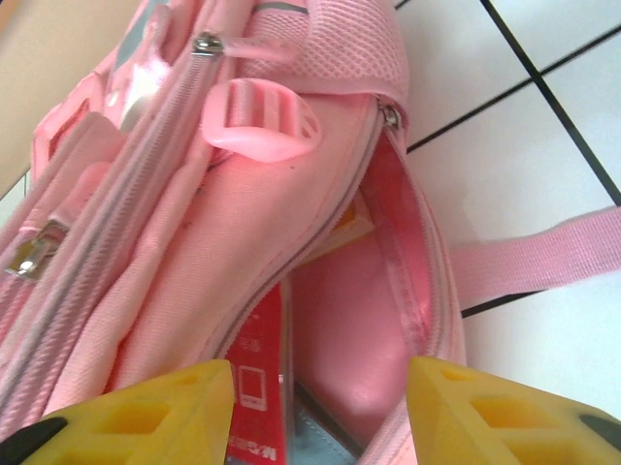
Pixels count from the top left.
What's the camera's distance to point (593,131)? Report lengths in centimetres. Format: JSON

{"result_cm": 18}

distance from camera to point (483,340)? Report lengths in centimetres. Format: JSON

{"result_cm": 19}

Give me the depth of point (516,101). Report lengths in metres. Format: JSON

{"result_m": 0.20}

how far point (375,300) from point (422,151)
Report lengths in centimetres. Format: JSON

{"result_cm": 9}

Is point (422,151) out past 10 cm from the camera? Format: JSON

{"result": true}

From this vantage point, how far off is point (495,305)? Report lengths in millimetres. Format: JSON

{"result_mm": 189}

